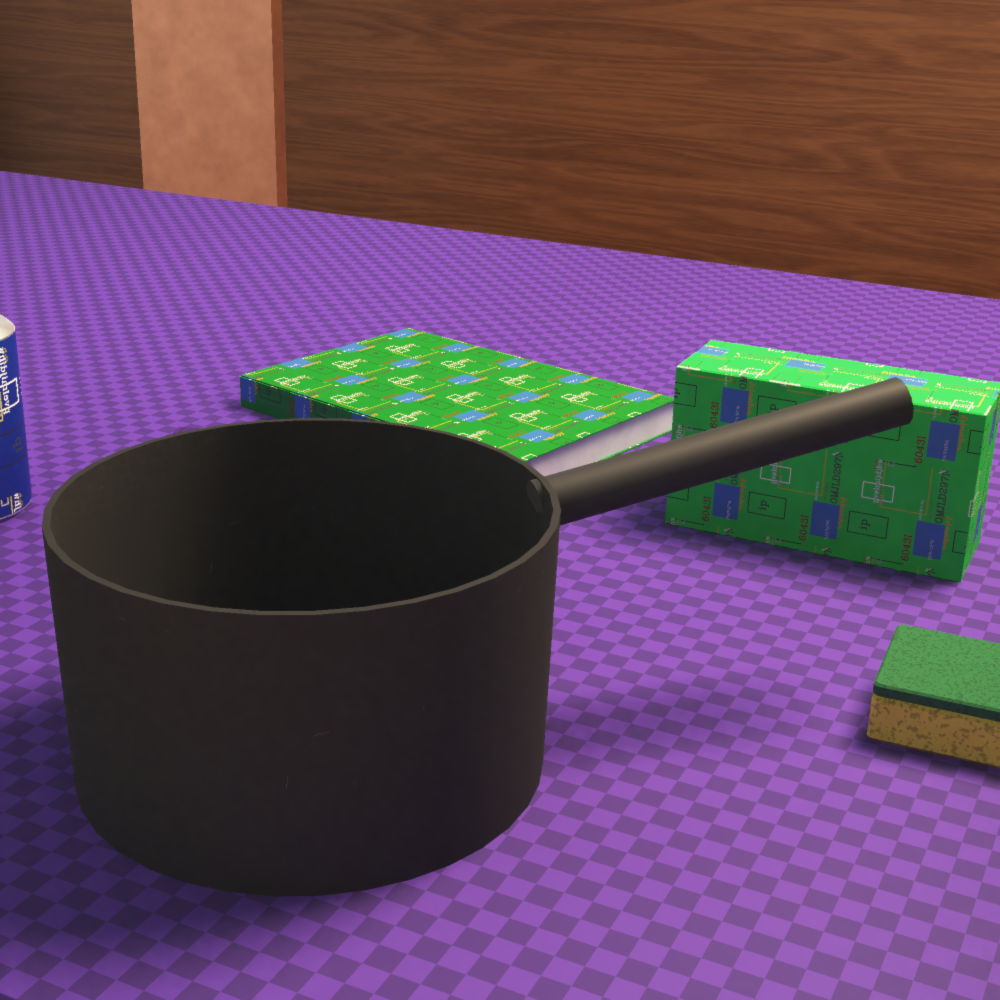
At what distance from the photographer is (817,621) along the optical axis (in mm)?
762

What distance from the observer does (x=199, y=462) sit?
0.668 meters

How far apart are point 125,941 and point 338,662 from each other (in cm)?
12.3

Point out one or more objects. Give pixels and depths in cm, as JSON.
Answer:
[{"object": "box", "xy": [850, 486], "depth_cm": 81.7}, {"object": "pot", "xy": [346, 694], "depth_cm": 51.5}]

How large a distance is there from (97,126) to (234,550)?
3.580 m

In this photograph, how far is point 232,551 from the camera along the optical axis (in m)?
0.691

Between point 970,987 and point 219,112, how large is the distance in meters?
2.575

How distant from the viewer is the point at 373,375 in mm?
1050

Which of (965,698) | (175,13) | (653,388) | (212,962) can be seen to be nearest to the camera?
(212,962)

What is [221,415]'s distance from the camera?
103.3 cm

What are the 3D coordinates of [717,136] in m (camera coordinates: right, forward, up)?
(0.471, 3.260, 0.787)

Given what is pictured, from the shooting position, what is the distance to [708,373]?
0.831 metres

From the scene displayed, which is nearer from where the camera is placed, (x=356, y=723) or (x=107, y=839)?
(x=356, y=723)

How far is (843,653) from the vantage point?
730mm

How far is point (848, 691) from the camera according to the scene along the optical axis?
69.6 cm

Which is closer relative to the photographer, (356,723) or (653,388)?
(356,723)

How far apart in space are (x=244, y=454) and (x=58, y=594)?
14.7cm

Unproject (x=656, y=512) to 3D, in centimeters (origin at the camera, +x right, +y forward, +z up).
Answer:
(9.3, 89.0, -0.7)
